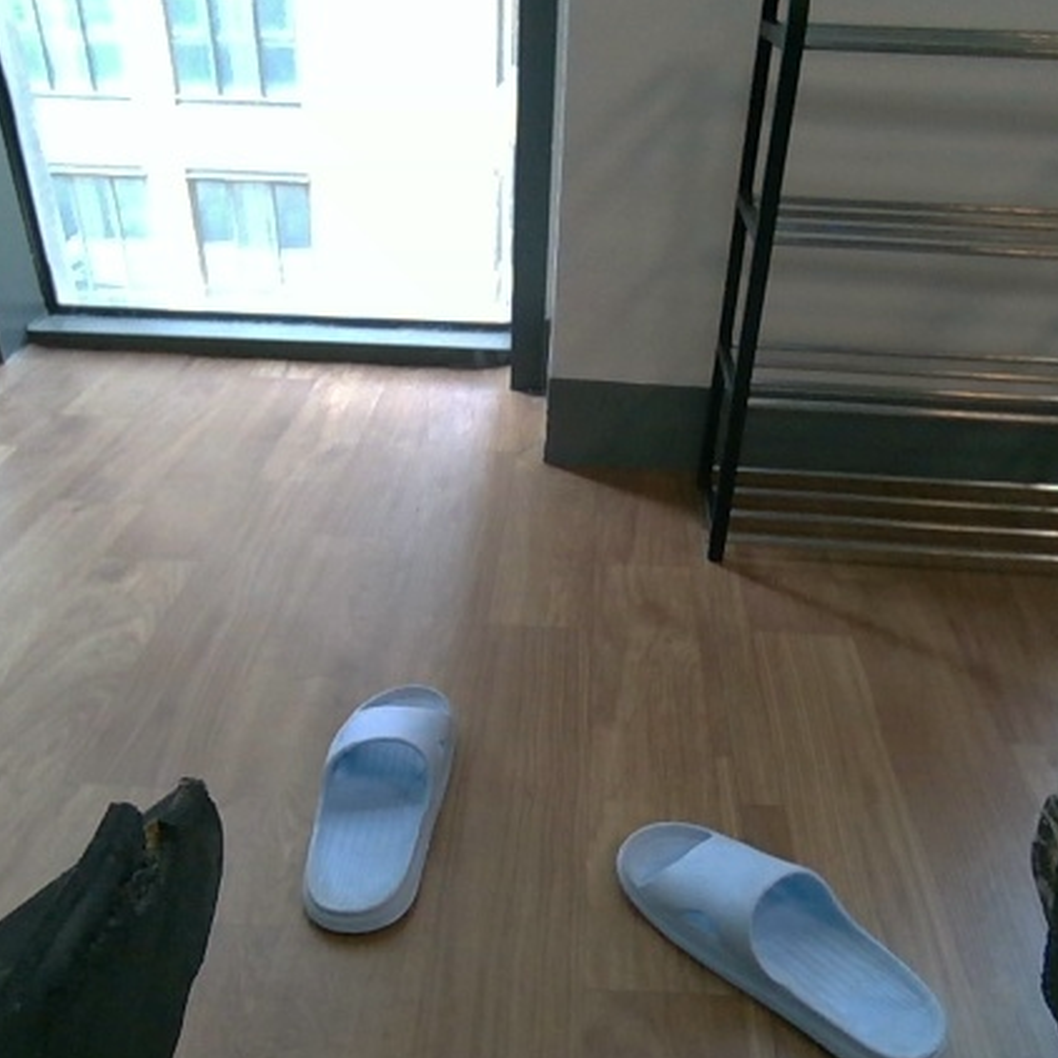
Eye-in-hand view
Prompt: Is the pale blue slide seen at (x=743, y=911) closer to the image's left edge than to its right edge?
Response: no

Prompt: If the camera wanted to lean toward the pale blue slide, which way would it lean, left or right?
Response: right

